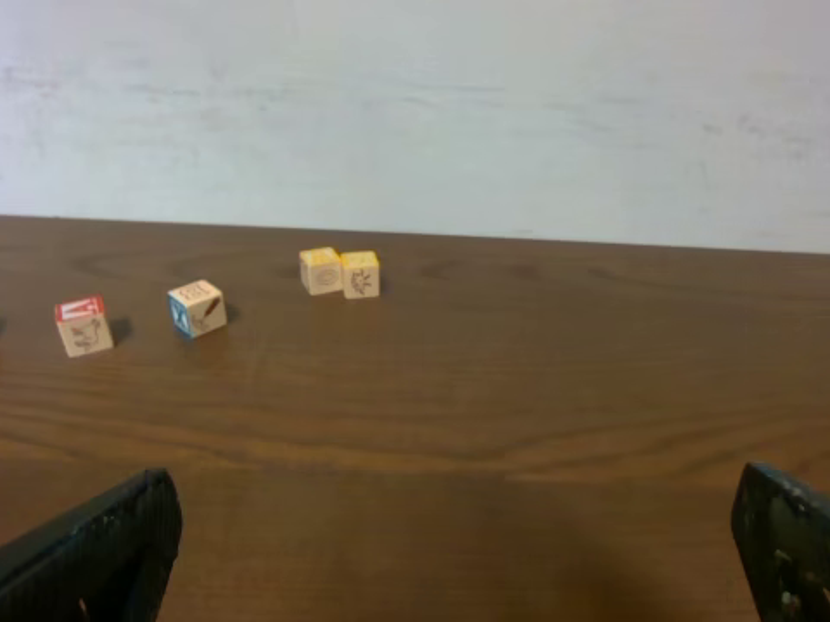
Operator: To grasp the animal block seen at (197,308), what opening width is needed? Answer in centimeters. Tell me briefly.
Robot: It's about 3.5cm across.
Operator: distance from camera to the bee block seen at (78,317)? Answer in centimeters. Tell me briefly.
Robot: Maybe 38.5cm.
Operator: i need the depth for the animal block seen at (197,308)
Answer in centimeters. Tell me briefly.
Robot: Maybe 41.1cm.
